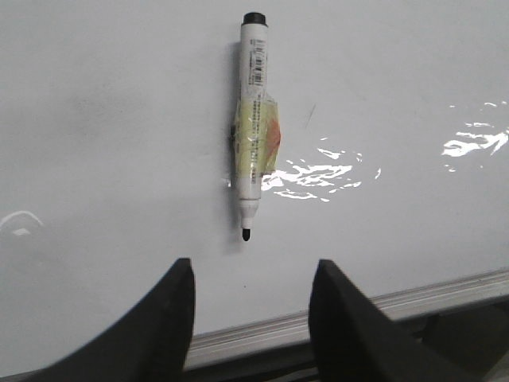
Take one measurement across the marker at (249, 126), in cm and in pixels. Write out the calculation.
Physical size ~ 1.6 cm
Opposite edges: (238, 126), (266, 127)
Size in the image = sqrt((266 - 238)**2 + (127 - 126)**2) = 28 px
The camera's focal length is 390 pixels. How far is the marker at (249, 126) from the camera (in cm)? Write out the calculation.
Depth = focal length * physical size / size in the image = 390 * 1.6 / 28 = 22.3 cm
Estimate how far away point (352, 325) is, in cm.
8.0
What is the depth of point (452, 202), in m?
0.270
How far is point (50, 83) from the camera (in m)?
0.231
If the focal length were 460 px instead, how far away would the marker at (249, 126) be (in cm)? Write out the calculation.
Depth = focal length * physical size / size in the image = 460 * 1.6 / 28 = 26.3 cm
